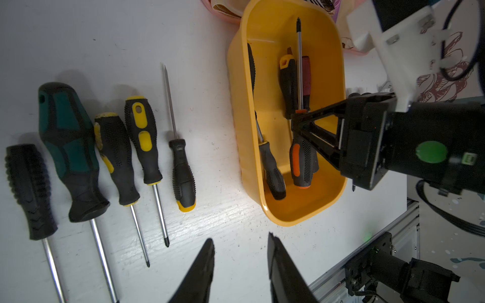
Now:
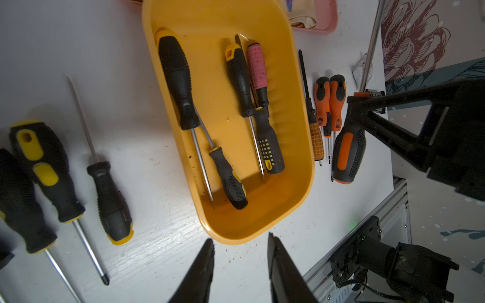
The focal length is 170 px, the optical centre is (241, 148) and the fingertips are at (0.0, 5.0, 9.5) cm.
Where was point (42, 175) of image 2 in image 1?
[142, 142]
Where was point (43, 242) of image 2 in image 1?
[133, 197]
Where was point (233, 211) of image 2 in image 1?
[272, 201]
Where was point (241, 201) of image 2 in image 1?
[281, 192]
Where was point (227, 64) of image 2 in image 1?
[280, 71]
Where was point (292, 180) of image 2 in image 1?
[325, 181]
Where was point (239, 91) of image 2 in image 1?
[286, 96]
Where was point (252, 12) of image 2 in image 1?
[310, 30]
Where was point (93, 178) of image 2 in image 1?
[172, 151]
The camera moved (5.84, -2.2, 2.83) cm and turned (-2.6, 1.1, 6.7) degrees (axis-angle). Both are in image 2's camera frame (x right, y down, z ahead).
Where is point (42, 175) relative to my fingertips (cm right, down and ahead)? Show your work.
Same point in image 1: (142, 142)
Lens distortion: small
Without the rotation = (142, 142) rotated by (2.6, -1.1, -6.7) degrees = (137, 146)
Parallax in x = 137 - 42 = 95 px
Pixels from centre = 137 - 241 = -104 px
Depth = (focal length * move right - pixels from centre * move ahead) / parallax = (170 * 5.84 - (-104) * 2.83) / 95 = (992.8 - (-294.32)) / 95 = 1287.12 / 95 = 13.5 cm
Right of the camera = (x - centre x) * depth / focal length = (42 - 241) * 13.5 / 170 = -15.8 cm
Down from the camera = (y - centre y) * depth / focal length = (175 - 148) * 13.5 / 170 = 2.1 cm
Offset = (right, down, depth) - fingertips = (-15.8, 2.1, 13.5) - (0.0, 5.0, 9.5) = (-15.8, -2.9, 4.0) cm
Between the fingers? no
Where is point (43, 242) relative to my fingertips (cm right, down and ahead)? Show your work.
Same point in image 1: (133, 197)
Lens distortion: small
Without the rotation = (133, 197) rotated by (2.6, -1.1, -6.7) degrees = (136, 202)
Parallax in x = 136 - 43 = 93 px
Pixels from centre = 136 - 241 = -105 px
Depth = (focal length * move right - pixels from centre * move ahead) / parallax = (170 * 5.84 - (-105) * 2.83) / 93 = (992.8 - (-297.15)) / 93 = 1289.95 / 93 = 13.9 cm
Right of the camera ~ -16.2 cm
Down from the camera ~ 7.2 cm
Offset = (right, down, depth) - fingertips = (-16.2, 7.2, 13.9) - (0.0, 5.0, 9.5) = (-16.2, 2.2, 4.4) cm
Between the fingers? no
